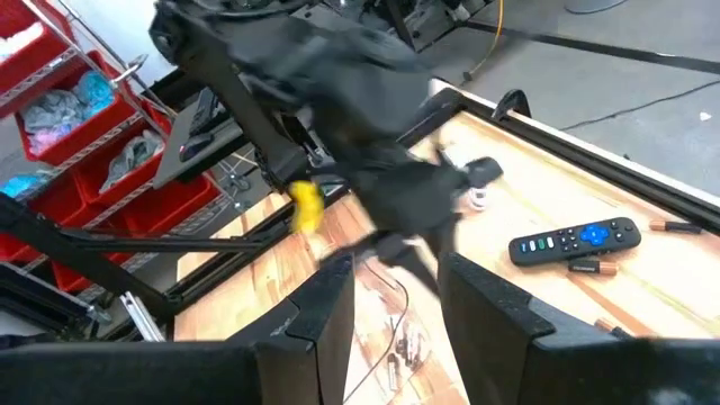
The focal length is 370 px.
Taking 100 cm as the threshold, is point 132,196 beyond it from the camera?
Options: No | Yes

Yes

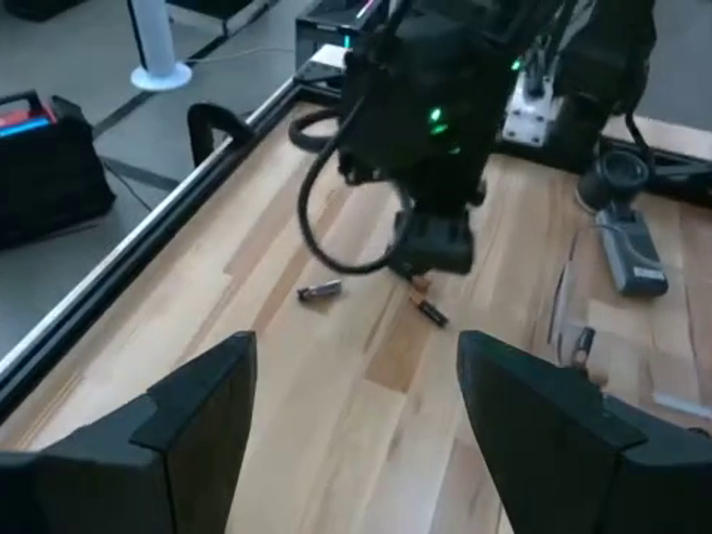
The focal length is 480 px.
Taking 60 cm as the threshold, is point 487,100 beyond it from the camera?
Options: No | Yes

No

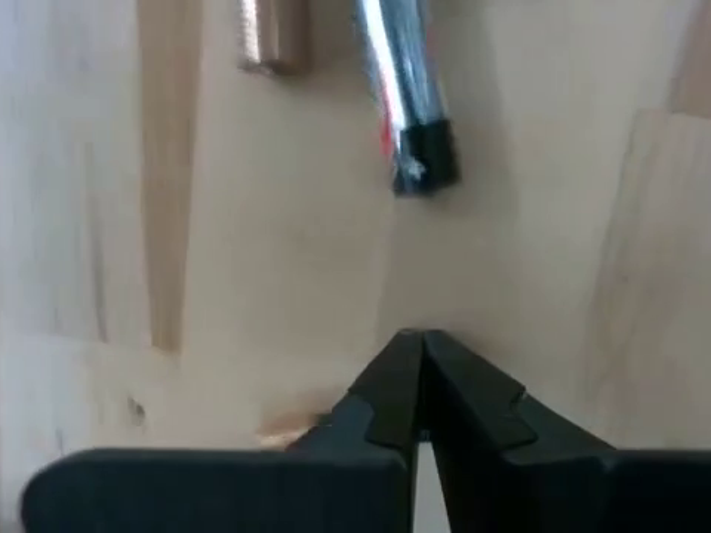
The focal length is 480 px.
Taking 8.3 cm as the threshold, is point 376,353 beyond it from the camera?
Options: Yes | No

Yes

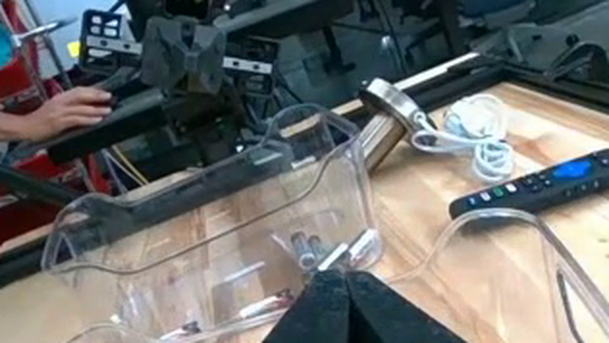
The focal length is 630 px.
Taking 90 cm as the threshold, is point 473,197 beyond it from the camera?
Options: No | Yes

No

